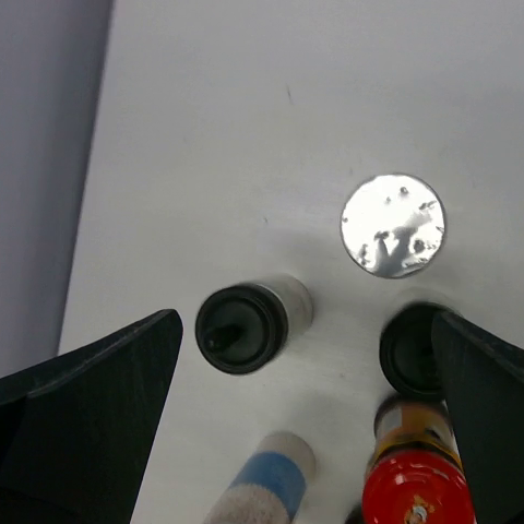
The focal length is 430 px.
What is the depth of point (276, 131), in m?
0.387
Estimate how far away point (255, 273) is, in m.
0.398
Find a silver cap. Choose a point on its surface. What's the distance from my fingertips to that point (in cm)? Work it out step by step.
Where the fingertips would meet: at (306, 317), depth ≈ 14.9 cm
Silver cap: at (393, 226), depth ≈ 22.8 cm
Ahead = object depth - fingertip depth = 22.8 - 14.9 = 7.9 cm
Right of the fingertips ≈ 4.4 cm
Down from the fingertips ≈ -4.0 cm
Straight-line distance = √(ahead² + right² + down²) = √(7.9² + 4.4² + (-4.0)²) = 9.9 cm
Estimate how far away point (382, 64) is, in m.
0.368
